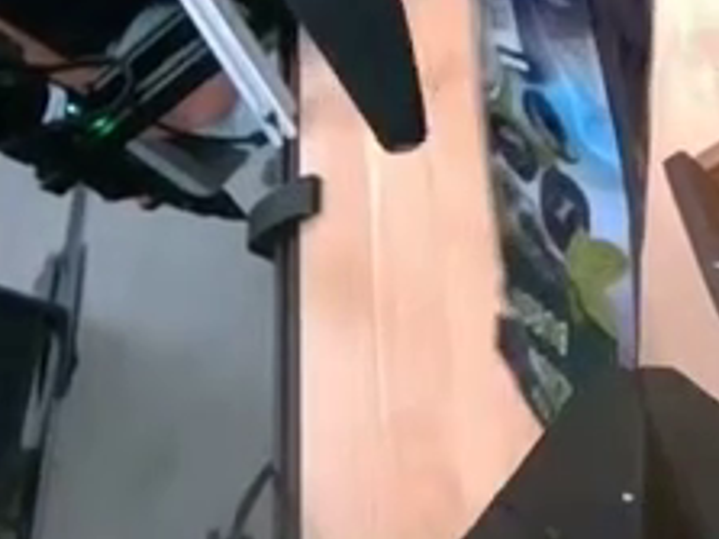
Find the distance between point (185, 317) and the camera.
231.5 centimeters
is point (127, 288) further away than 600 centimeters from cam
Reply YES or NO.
NO
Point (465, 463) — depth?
45.7 centimeters
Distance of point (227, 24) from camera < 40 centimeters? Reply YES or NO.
NO
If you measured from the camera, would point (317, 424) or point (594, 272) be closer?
point (594, 272)
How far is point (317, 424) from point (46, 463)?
211.6 centimeters
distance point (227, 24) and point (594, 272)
57.4 centimeters
